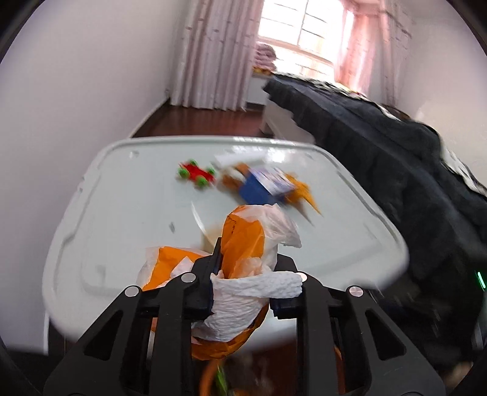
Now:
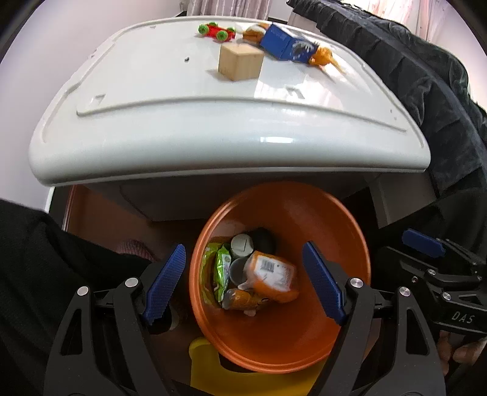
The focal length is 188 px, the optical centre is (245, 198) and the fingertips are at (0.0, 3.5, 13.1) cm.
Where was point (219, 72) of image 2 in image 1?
[203, 250]
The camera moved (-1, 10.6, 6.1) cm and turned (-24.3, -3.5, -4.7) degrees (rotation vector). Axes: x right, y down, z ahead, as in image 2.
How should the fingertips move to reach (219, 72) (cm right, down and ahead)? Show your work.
Match in image 1: (203, 250)
Lens distortion: too large to triangulate
Depth ~ 18.0 cm
Right of the camera ~ -2.9 cm
Down from the camera ~ -14.4 cm
From the fingertips = (right, down, depth) - fingertips = (-2.9, -14.4, 18.0) - (0.0, 3.5, 13.1) = (-2.9, -17.9, 4.9) cm
Between the fingers? no
